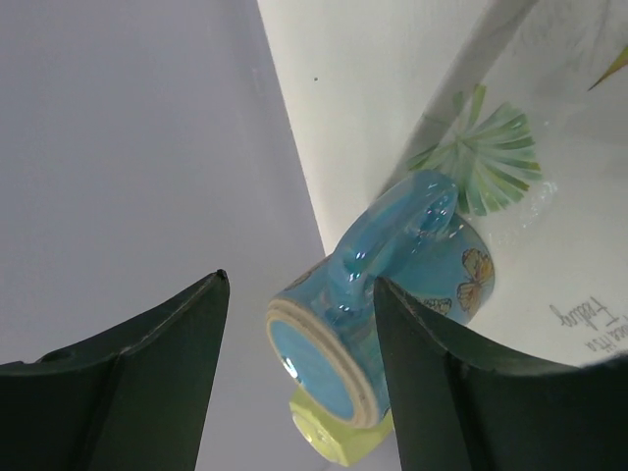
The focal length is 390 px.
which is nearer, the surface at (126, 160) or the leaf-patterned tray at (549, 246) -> The leaf-patterned tray at (549, 246)
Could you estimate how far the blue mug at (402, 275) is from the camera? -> 19.2 centimetres
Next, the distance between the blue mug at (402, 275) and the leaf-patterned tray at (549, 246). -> 7.8 centimetres
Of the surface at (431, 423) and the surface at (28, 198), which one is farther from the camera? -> The surface at (28, 198)
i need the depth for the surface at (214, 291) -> 13.3 centimetres
